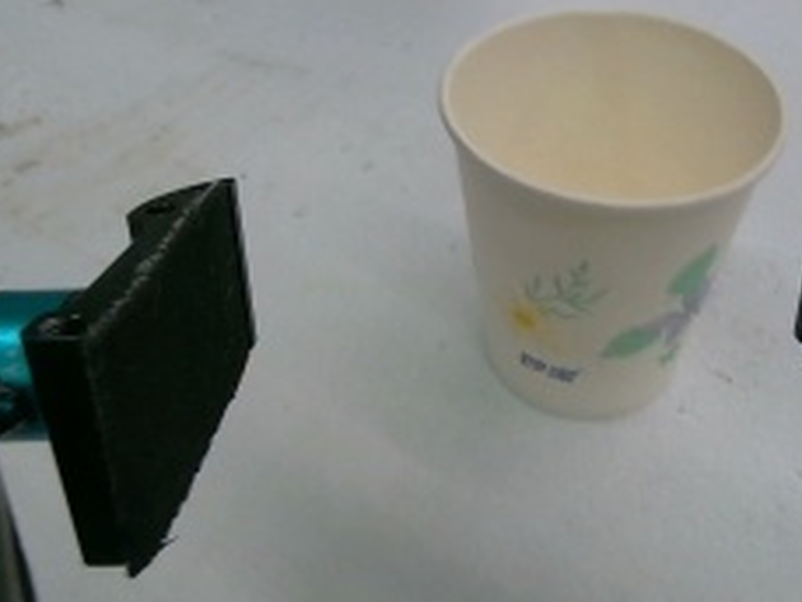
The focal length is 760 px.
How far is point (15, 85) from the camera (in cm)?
32.1
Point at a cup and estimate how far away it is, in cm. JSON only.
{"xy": [611, 117], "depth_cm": 19.5}
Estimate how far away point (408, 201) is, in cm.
25.8
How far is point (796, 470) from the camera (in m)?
0.183
